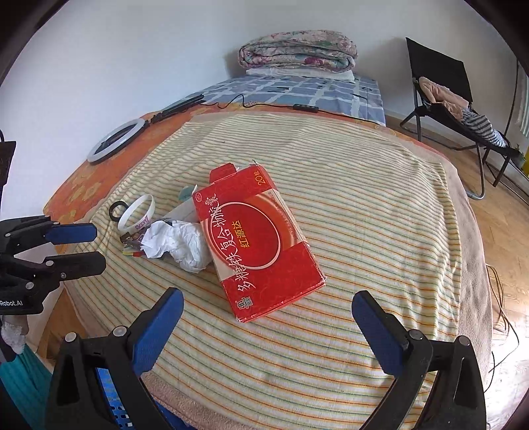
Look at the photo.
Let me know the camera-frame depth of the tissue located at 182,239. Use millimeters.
179 millimeters

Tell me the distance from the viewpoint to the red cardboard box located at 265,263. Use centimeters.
15.9 centimeters

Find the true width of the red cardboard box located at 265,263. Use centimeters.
7.7 centimeters

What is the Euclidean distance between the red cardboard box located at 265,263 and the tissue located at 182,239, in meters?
0.082 meters

